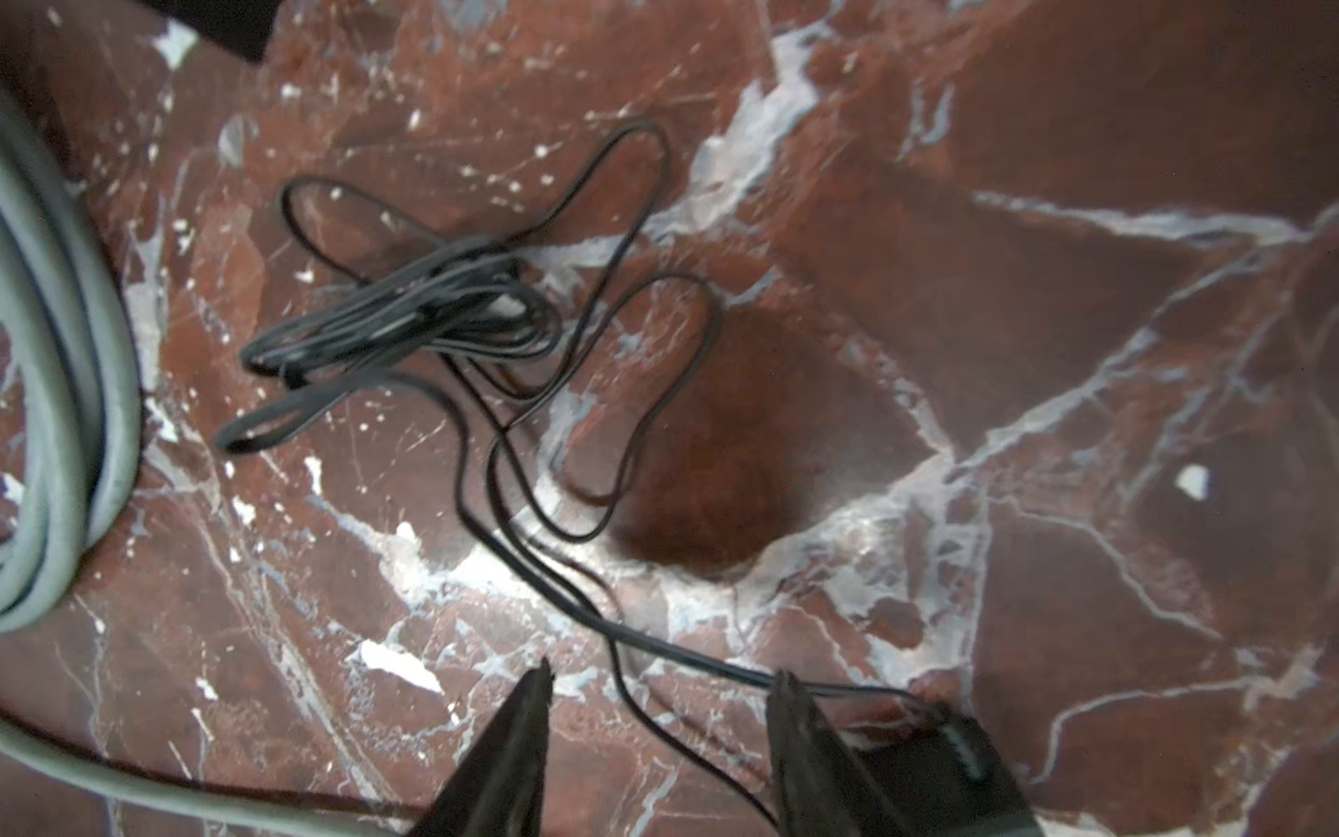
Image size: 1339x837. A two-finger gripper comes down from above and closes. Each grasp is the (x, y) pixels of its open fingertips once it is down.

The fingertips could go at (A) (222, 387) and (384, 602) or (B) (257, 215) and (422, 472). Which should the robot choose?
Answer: B

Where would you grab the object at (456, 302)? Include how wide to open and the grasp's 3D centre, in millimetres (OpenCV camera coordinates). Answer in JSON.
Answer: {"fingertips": [[320, 241], [420, 423]], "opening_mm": 45, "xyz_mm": [-68, -20, 114]}

